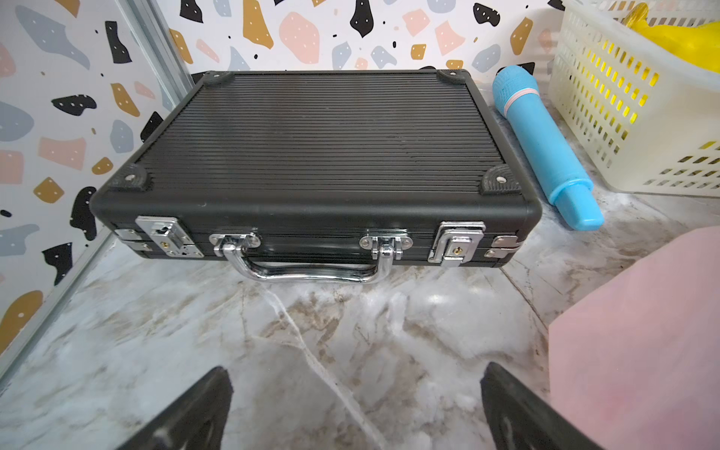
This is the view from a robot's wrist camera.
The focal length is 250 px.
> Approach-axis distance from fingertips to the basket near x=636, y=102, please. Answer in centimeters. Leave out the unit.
16.5
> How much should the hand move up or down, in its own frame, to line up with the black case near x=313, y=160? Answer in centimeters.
5.1 up
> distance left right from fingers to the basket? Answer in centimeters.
22.6 to the right
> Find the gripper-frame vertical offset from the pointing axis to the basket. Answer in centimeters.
8.5 up
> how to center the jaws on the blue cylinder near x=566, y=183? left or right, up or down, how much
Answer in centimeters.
17.7 to the right / 2.8 up
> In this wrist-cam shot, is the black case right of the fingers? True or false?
False
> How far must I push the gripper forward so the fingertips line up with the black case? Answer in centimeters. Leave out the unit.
12.1
